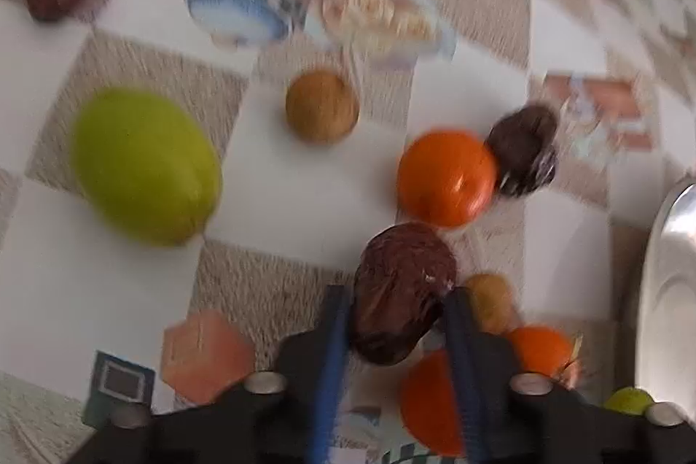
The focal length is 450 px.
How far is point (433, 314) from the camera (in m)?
0.121
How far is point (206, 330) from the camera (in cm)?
12.6
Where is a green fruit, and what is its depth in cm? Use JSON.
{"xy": [147, 168], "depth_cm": 10.1}
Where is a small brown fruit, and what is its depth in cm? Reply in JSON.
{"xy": [321, 103], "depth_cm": 14.6}
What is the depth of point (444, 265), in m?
0.129
